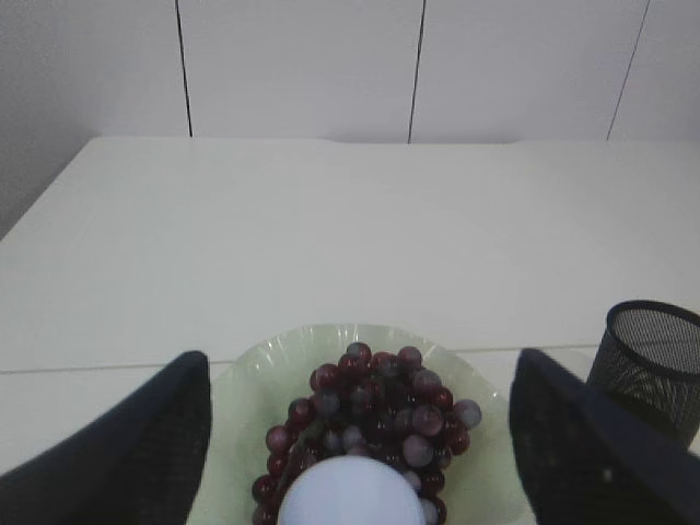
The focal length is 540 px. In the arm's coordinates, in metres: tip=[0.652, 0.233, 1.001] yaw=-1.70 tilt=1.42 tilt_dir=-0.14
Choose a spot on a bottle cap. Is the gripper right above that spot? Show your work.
Bottle cap: at (353, 493)
Where the gripper would land: (345, 511)
Offset right in the image ≈ 0.001 m
Offset up in the image ≈ 0.005 m
Image right, in the arm's axes = (cos(yaw), sin(yaw)) = (cos(-1.70), sin(-1.70)) = (-0.129, -0.992)
Image up, in the arm's axes = (-sin(yaw), cos(yaw)) = (0.992, -0.129)
Move = offset right × image right + offset up × image up = 0.001 × (-0.129, -0.992) + 0.005 × (0.992, -0.129) = (0.005, -0.002) m
Goal = tip + move = (0.652, 0.233) + (0.005, -0.002) = (0.657, 0.231) m
Length of the move = √(0.005² + (-0.002)²) = 0.005 m
Lined up (within 0.02 m)? 0.005 < 0.02, so yes
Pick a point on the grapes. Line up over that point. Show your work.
Grapes: at (376, 411)
Where the gripper would land: (345, 511)
Offset right in the image ≈ 0.029 m
Offset up in the image ≈ 0.166 m
Image right, in the arm's axes = (cos(yaw), sin(yaw)) = (cos(-1.70), sin(-1.70)) = (-0.129, -0.992)
Image up, in the arm's axes = (-sin(yaw), cos(yaw)) = (0.992, -0.129)
Move = offset right × image right + offset up × image up = 0.029 × (-0.129, -0.992) + 0.166 × (0.992, -0.129) = (0.161, -0.050) m
Goal = tip + move = (0.652, 0.233) + (0.161, -0.050) = (0.813, 0.183) m
Length of the move = √(0.161² + (-0.050)²) = 0.169 m
Already lined up (within 0.02 m)? 0.169 ≥ 0.02, so no
